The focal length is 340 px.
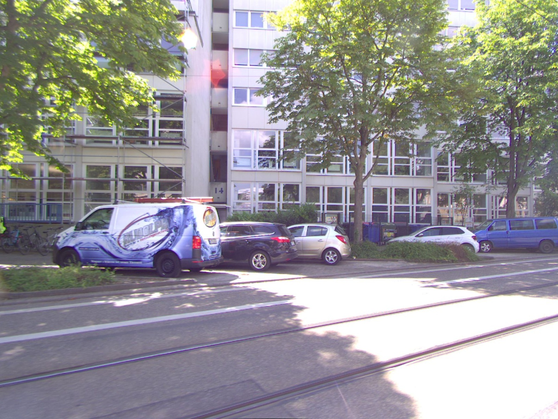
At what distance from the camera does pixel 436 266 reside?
11.6m

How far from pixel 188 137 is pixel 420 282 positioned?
1349 cm

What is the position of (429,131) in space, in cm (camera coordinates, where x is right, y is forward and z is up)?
(554, 1276, 275)

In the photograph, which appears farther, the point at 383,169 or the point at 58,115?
the point at 383,169

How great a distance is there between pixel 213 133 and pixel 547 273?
2134 centimetres

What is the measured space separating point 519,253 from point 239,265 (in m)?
13.4

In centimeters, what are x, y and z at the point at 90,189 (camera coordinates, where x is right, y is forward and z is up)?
(-957, 1731, 100)

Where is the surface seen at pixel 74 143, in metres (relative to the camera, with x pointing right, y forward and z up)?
(-10.34, 17.21, 3.20)

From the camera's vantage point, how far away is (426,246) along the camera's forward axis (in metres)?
14.1

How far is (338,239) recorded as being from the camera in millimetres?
12295

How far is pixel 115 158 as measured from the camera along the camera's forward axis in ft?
57.1

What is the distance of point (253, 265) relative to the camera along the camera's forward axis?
1066 centimetres

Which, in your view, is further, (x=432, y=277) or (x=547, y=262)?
(x=547, y=262)

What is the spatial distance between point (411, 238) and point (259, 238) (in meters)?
7.26

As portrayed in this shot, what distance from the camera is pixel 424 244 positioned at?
14245 millimetres

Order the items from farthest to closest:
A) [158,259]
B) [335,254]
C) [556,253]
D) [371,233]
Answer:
1. [371,233]
2. [556,253]
3. [335,254]
4. [158,259]

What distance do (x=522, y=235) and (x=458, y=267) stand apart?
33.7ft

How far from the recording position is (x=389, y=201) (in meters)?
27.8

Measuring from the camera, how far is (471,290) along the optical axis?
24.4ft

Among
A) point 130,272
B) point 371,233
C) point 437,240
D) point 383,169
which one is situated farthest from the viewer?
point 383,169

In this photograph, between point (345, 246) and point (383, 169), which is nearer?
point (345, 246)

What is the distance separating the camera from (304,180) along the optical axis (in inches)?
1064

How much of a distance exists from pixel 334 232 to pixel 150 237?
21.0ft
